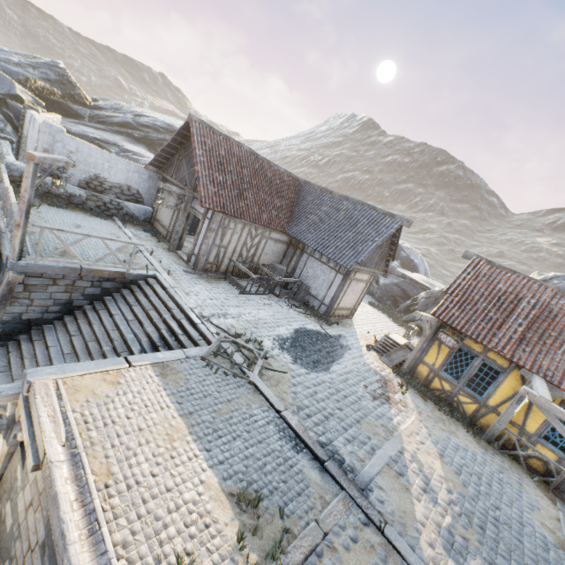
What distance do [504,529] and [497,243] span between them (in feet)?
293

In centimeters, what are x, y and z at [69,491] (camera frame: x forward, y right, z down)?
(376, -284, 278)

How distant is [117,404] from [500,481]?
10.4 m

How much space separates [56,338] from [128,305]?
2196 millimetres

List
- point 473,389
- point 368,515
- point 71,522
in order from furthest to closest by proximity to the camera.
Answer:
point 473,389 > point 368,515 > point 71,522

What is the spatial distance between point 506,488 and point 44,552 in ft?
35.0

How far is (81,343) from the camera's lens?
8.61m

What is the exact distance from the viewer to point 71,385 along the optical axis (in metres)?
5.21

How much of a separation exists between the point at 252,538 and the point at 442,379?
31.9 feet

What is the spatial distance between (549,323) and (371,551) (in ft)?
33.6

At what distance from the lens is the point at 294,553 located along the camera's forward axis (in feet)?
13.9

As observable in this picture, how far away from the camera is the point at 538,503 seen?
798cm

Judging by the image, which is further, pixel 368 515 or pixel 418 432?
pixel 418 432

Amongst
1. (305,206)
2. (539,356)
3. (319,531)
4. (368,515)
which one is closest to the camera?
(319,531)

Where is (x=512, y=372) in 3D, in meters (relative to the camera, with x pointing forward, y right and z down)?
(9.86, 8.03, 3.16)

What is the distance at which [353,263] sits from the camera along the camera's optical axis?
1284cm

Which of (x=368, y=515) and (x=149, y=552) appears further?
(x=368, y=515)

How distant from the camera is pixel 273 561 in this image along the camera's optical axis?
4066mm

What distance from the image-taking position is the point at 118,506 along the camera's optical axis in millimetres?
3889

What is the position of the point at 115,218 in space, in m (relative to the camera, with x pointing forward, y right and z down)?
(14.58, -8.63, -3.30)

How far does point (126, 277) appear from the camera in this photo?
10070 mm

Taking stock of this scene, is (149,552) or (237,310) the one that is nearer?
(149,552)

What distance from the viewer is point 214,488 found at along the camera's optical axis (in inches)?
183
